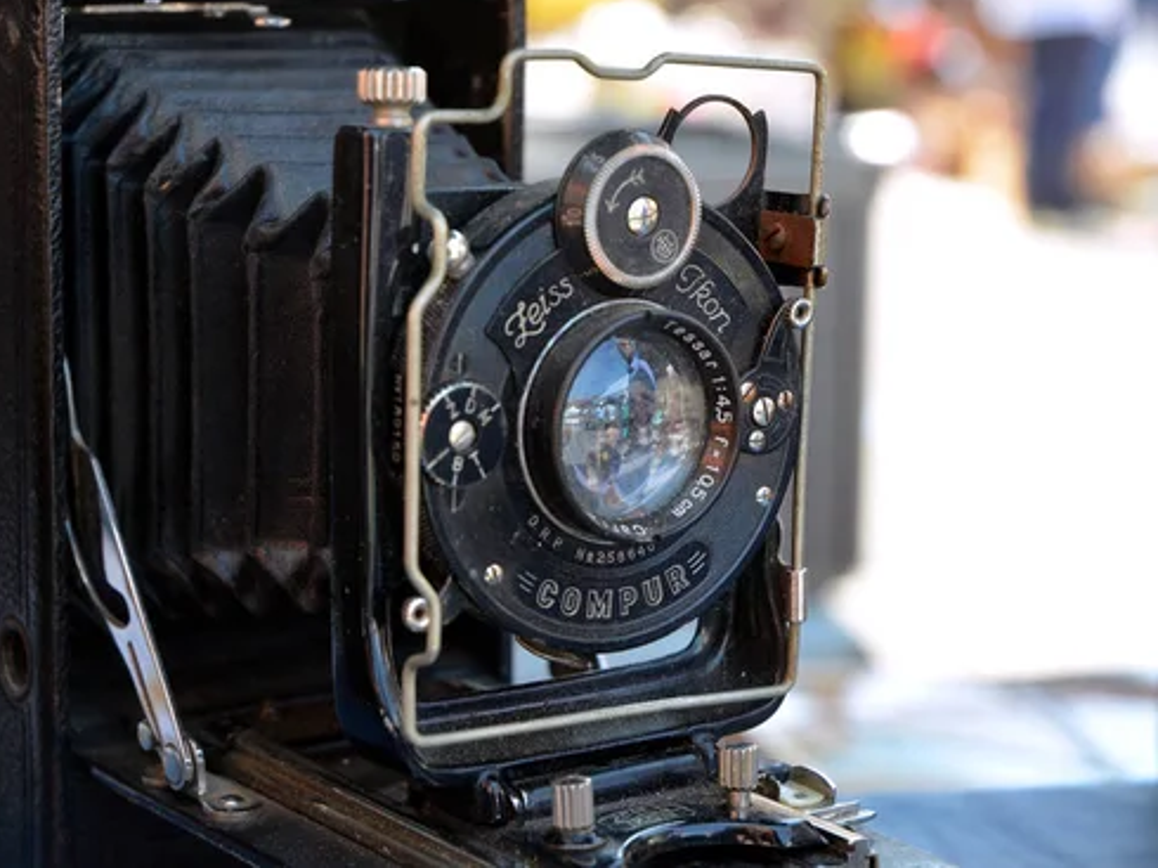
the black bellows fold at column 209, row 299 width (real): 0.08m
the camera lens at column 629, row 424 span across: 0.03m
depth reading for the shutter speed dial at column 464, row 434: 0.47m
